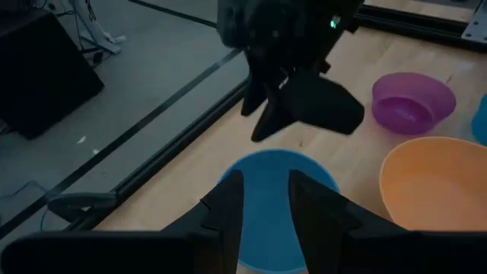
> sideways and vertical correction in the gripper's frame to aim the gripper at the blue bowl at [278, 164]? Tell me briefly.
Shift 3.3 centimeters right and 9.0 centimeters down.
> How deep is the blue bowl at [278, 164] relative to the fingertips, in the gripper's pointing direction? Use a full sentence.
Ignoring sideways offset, the blue bowl at [278, 164] is ahead of the fingertips along the gripper's pointing direction by 20.4 centimeters.
